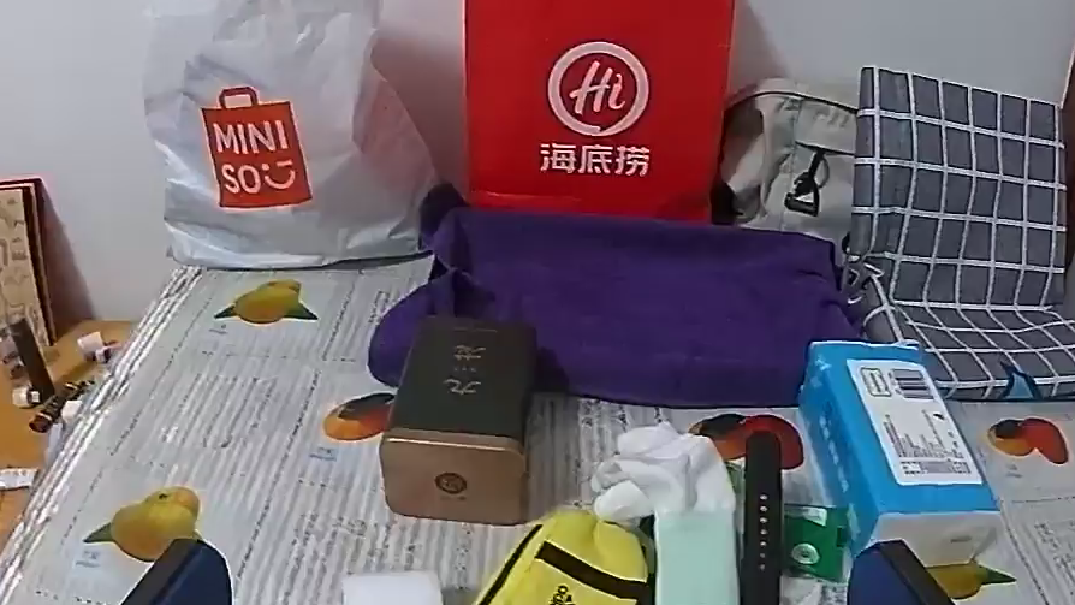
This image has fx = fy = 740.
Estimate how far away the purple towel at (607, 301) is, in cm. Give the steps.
Actual size ≈ 33.7 cm
Opposite edges: (422, 287), (850, 321)
Size in the image = √((850 − 422)² + (321 − 287)²) = 429 px
Distance from the camera = focal length × actual size ÷ size in the image = 740 × 33.7 ÷ 429 = 58.1 cm
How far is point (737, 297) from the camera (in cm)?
63.0
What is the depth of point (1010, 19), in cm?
66.4
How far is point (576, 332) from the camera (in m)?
0.577
